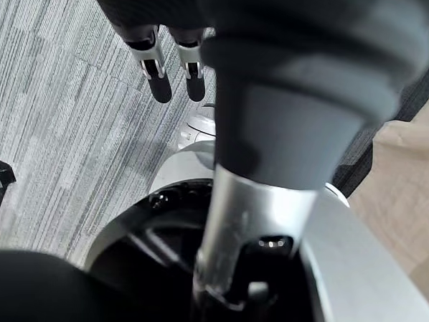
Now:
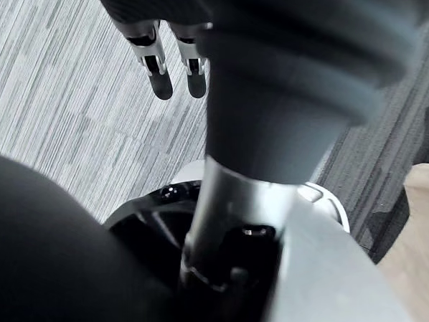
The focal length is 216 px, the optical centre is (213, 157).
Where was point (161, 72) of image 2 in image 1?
on the gripper
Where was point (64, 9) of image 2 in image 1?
out of view
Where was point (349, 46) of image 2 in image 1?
on the gripper
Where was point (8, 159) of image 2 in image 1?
out of view
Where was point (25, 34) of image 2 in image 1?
out of view
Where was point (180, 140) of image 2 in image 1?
hidden
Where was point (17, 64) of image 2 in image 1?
out of view
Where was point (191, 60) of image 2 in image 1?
on the gripper
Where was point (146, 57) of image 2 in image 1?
on the gripper
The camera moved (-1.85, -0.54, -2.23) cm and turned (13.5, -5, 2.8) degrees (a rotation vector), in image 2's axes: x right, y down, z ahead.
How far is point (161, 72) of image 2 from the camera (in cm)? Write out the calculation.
Same point in image 1: it moves with the camera, so can't triangulate
Estimated depth ~ 16.8 cm
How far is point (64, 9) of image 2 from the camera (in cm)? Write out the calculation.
Same point in image 1: out of view, so can't triangulate
Estimated depth ~ 65.2 cm
